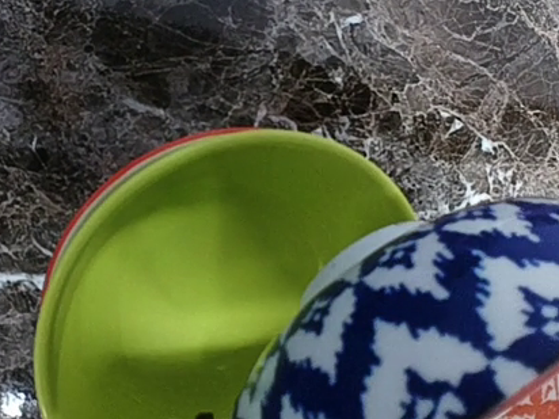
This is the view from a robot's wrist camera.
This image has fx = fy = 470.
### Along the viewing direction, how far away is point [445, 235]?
7.1 centimeters

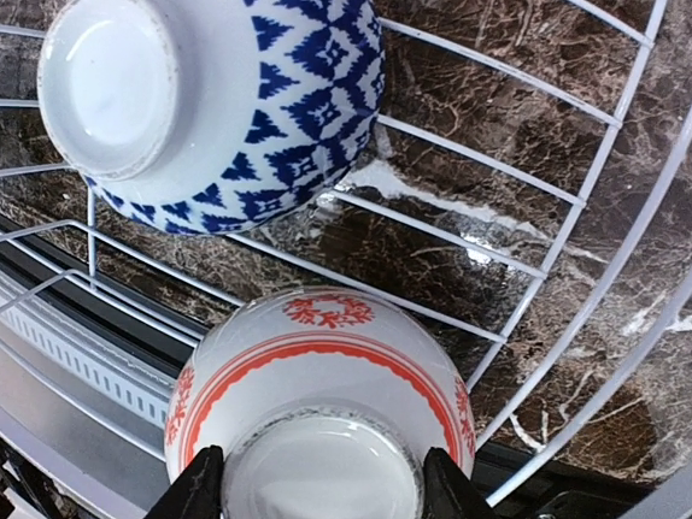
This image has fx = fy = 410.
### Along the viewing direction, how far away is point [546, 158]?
14.0 centimeters

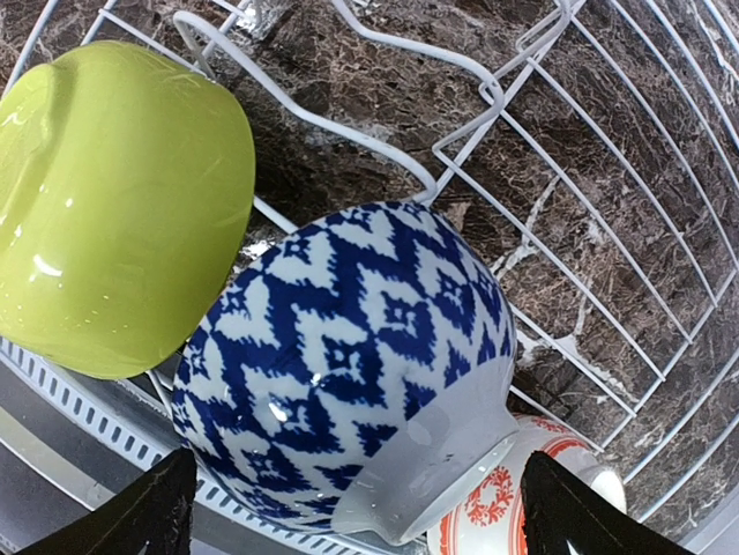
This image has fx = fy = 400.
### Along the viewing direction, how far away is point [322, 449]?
7.4 centimeters

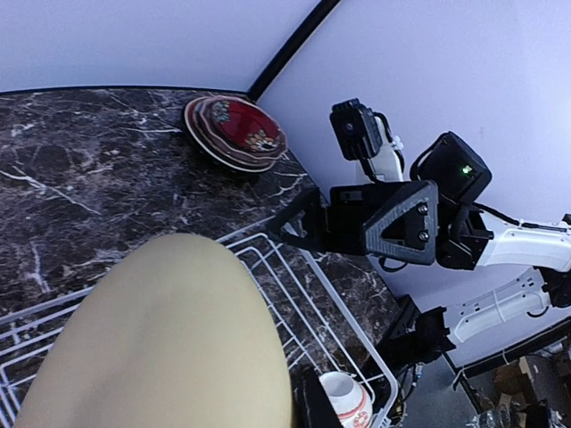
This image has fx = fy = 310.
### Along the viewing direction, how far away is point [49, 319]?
26.1 centimeters

